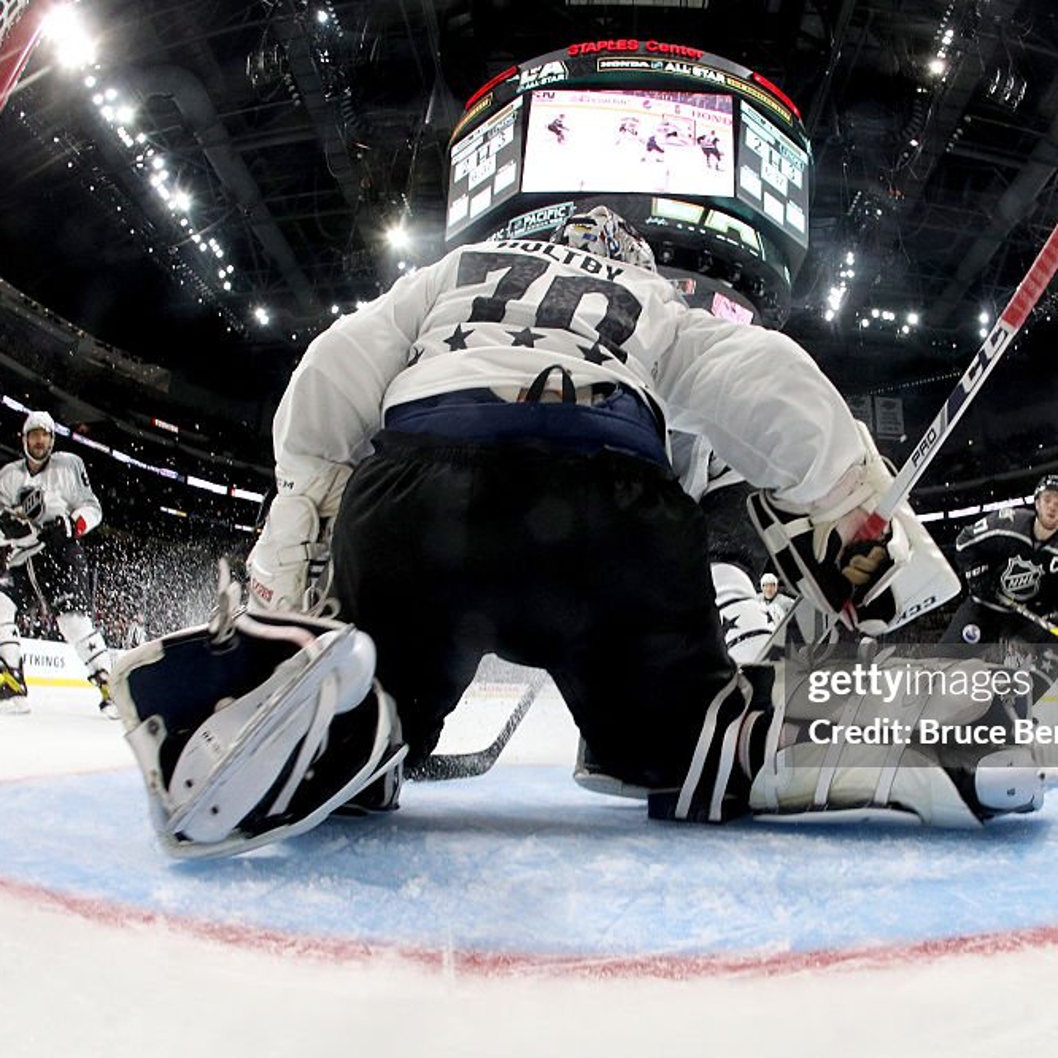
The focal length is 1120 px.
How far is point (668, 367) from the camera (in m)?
1.956
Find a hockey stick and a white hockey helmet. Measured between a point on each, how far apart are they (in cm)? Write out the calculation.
Hockey stick: at (987, 356), depth: about 202.3 cm
White hockey helmet: at (606, 237), depth: about 223.3 cm
Offset in the image plane: about 74.7 cm
Depth offset = 223.3 - 202.3 = 21.0 cm
Distance = sqrt(offset in the image plane^2 + depth offset^2) = sqrt(74.7^2 + 21.0^2) = 77.6 cm
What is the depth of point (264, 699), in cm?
143.2
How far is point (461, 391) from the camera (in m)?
1.759
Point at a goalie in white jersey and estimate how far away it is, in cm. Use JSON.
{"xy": [537, 558], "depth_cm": 170.9}
